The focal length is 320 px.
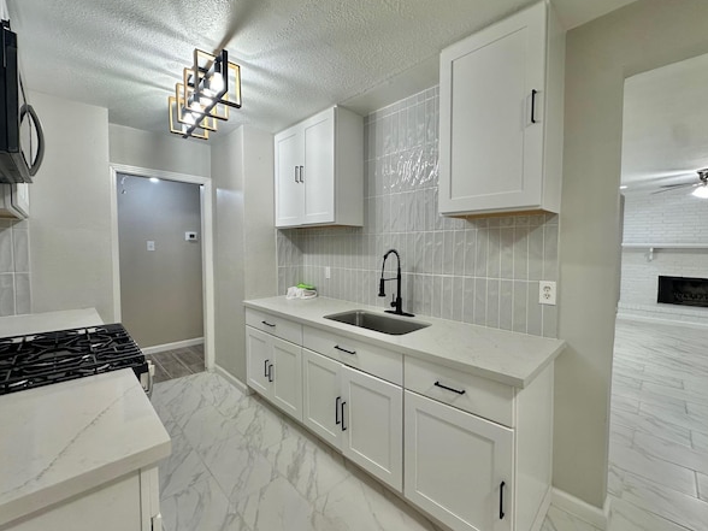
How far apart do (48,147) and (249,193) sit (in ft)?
4.26

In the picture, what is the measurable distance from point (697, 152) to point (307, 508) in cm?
495

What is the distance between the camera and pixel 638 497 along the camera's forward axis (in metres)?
1.65

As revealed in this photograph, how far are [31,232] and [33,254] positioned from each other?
0.47 feet

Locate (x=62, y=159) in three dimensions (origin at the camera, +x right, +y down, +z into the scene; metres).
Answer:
(-1.99, -0.73, 2.27)

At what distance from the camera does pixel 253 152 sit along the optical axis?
2824 mm

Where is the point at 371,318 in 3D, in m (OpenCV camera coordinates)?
(0.13, 0.38, 2.36)

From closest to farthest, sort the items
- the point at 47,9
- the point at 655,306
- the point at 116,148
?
the point at 47,9 → the point at 116,148 → the point at 655,306

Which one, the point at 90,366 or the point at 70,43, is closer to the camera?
the point at 90,366

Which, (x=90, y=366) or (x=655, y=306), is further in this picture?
(x=655, y=306)

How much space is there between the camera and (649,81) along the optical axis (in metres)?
2.06

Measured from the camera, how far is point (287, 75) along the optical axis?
1930 millimetres

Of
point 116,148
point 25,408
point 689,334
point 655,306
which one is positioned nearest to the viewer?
point 25,408

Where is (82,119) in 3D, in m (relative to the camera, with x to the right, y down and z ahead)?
(-1.90, -1.03, 2.32)

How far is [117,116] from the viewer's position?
2.56 meters

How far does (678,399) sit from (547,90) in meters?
3.05

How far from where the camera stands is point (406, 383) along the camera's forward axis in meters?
1.52

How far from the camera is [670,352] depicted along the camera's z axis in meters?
3.98

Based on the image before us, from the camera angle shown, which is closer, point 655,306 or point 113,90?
point 113,90

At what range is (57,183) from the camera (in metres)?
2.26

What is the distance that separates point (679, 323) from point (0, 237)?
8.60 m

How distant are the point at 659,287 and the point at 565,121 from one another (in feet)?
20.8

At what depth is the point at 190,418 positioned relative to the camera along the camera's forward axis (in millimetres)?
2522
